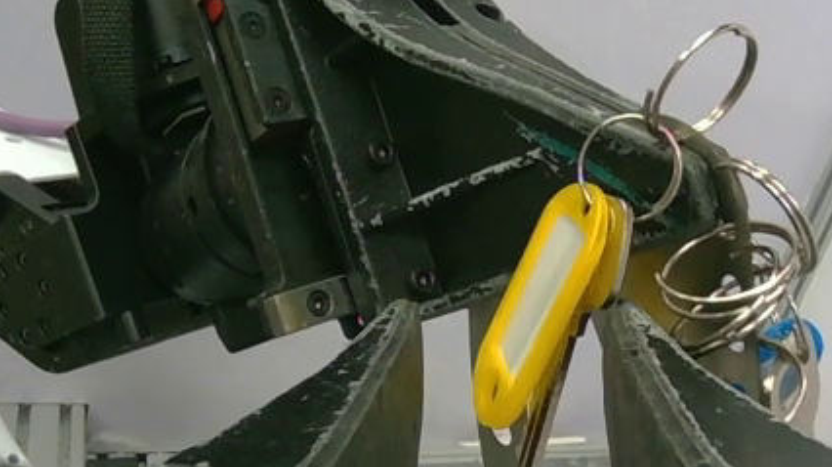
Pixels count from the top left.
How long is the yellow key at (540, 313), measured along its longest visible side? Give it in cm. Around 4.7 cm, longest side.
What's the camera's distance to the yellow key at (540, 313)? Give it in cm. It's roughly 14.7 cm from the lens.
